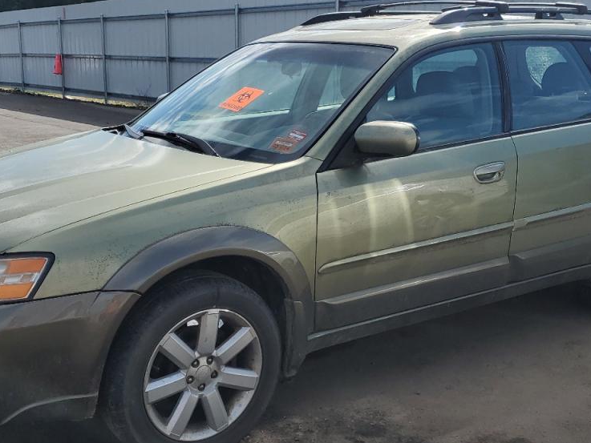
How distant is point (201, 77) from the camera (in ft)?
15.2

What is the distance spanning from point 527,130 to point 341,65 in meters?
1.03

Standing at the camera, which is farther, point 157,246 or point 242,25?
point 242,25

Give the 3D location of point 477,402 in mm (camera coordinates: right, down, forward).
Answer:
(857, 854, 3899)

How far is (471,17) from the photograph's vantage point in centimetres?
438

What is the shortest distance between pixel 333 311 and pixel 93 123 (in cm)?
1359

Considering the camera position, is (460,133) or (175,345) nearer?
(175,345)

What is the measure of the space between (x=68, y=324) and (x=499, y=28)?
8.75 ft

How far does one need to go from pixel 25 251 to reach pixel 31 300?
178 mm

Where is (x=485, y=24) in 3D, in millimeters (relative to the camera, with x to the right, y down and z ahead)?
(956, -991, 4265)

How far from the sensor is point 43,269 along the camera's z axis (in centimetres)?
286

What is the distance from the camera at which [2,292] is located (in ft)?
9.28

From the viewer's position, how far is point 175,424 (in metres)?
3.14

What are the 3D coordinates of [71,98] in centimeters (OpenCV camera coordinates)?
(-626, -342, 2335)

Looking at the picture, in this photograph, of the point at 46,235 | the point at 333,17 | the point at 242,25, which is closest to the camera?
the point at 46,235

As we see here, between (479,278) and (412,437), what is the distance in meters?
0.94

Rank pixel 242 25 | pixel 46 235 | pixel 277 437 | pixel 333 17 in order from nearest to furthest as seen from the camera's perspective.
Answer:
pixel 46 235
pixel 277 437
pixel 333 17
pixel 242 25

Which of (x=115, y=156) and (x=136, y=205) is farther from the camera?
(x=115, y=156)

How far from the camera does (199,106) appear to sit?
426 centimetres

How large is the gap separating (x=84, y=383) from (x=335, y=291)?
1.15 metres

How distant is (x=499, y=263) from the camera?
13.6 ft

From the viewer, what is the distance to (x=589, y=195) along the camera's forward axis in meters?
4.50

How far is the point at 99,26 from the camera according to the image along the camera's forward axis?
21.3 meters
